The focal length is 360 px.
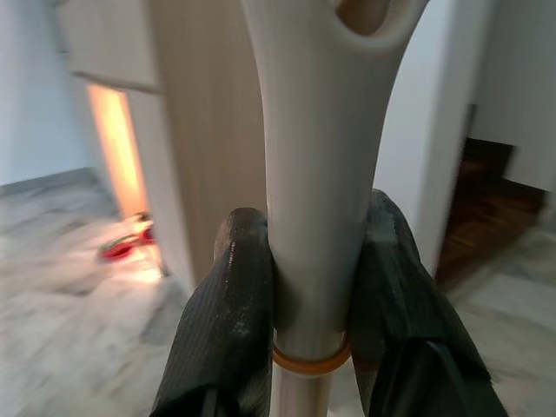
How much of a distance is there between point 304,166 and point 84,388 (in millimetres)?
1164

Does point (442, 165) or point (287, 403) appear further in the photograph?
point (442, 165)

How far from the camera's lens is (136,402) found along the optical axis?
917 mm

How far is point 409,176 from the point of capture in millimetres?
874

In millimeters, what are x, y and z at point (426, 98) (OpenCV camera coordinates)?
(331, -248, 802)

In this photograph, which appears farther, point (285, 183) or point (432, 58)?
point (432, 58)

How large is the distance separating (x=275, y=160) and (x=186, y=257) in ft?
3.397

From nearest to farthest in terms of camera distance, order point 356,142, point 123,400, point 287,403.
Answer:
1. point 356,142
2. point 287,403
3. point 123,400

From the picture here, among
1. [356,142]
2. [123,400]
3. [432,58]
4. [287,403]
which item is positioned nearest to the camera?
[356,142]

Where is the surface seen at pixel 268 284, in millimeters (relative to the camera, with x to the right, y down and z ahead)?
(-3, 15, 69)

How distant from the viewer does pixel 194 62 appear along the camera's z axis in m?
0.851

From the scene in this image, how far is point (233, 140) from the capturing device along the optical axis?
0.962 meters

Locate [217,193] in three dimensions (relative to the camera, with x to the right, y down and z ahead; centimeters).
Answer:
(-18.0, -4.0, 99.0)

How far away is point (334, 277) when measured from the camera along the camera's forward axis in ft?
0.243

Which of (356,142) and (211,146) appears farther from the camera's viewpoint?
(211,146)

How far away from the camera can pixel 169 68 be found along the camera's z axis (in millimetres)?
828

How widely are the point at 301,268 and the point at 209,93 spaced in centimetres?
88.8

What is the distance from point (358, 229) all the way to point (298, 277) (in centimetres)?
1.6

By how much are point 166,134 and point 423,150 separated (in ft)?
2.051

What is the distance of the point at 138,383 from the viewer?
38.21 inches

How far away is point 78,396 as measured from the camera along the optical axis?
0.937m

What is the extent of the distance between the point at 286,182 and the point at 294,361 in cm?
4.7

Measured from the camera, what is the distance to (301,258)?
0.237ft
